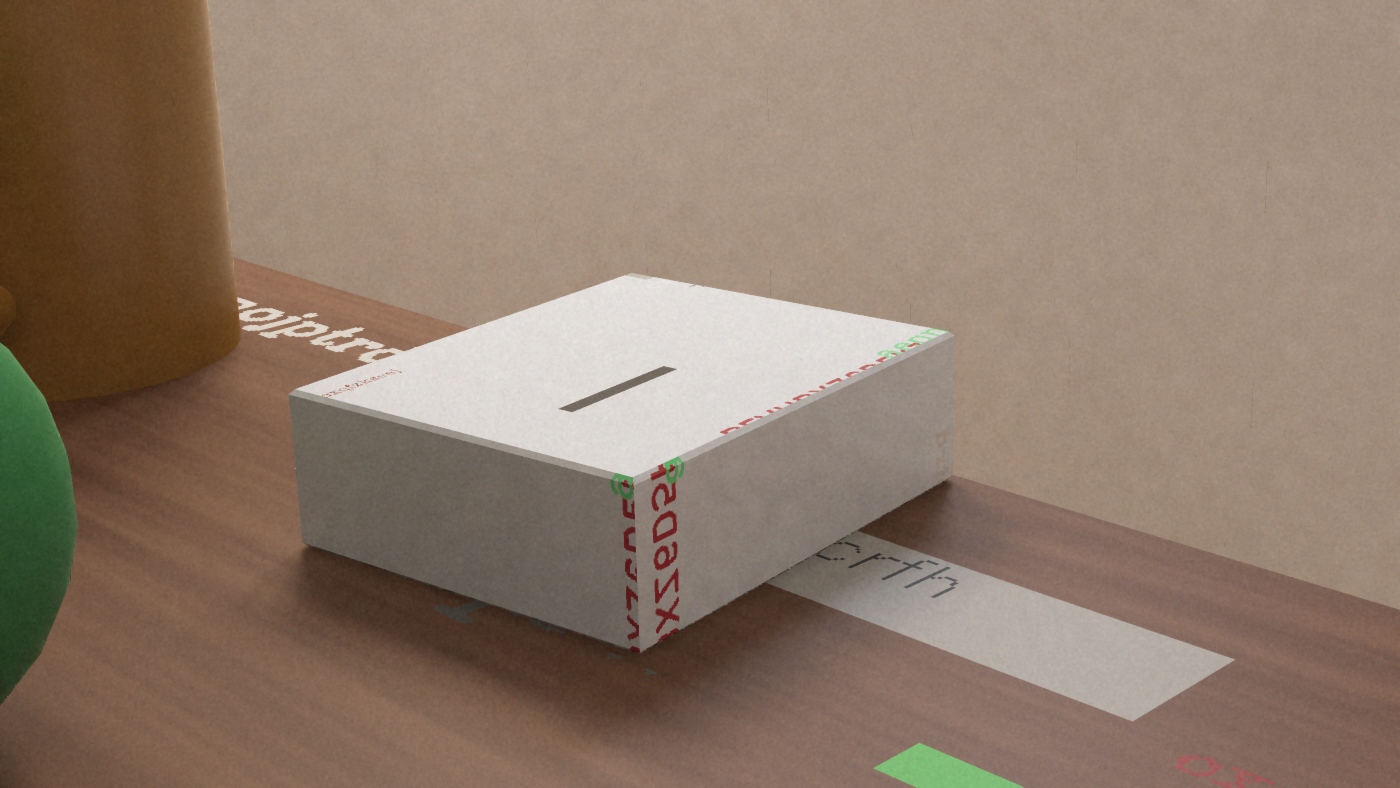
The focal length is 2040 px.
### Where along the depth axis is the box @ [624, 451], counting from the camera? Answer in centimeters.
29.1 centimeters.

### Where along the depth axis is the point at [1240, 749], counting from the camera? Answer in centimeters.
25.9 centimeters.

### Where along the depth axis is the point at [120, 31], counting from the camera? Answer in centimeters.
39.2 centimeters.

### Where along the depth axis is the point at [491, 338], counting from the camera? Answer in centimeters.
34.6 centimeters.

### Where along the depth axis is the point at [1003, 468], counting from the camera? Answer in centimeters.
67.9 centimeters.

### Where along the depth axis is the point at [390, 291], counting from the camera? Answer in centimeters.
91.3 centimeters.

